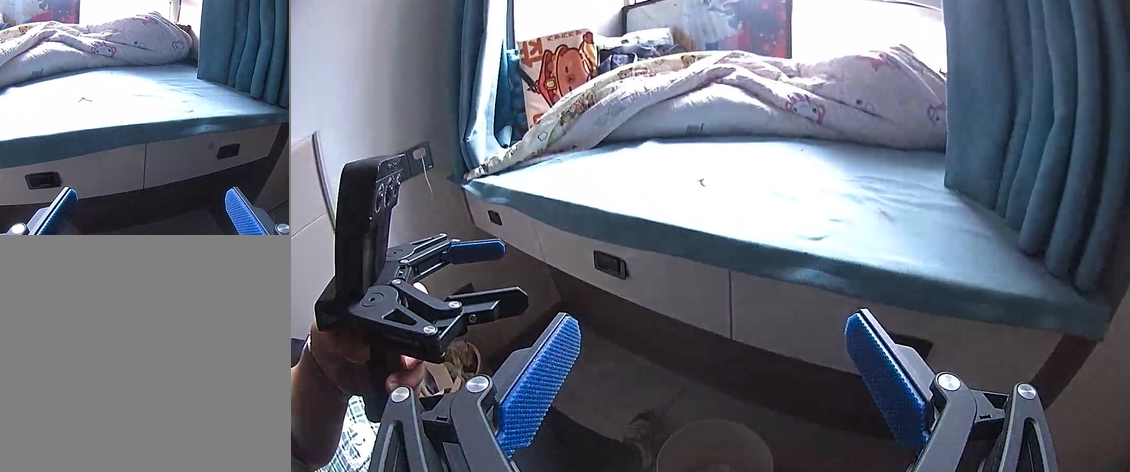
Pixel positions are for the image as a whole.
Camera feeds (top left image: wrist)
Need the farther of the teal seat cushion at (x=107, y=120) and the small dark scrap at (x=85, y=99) from the camera.

the small dark scrap

How far back from the lens is the rumpled cartoon-print quilt at (x=59, y=51)?

~632 mm

Out of point (x=18, y=61) and point (x=136, y=172), which one is the farther away?

point (x=18, y=61)

point (x=106, y=134) or point (x=282, y=65) nearer to camera

point (x=106, y=134)

Distance, the small dark scrap at (x=85, y=99) to the teal seat cushion at (x=107, y=120)?

~121 mm

Point (x=204, y=3) or point (x=92, y=133): which one is farther away from the camera?

point (x=204, y=3)

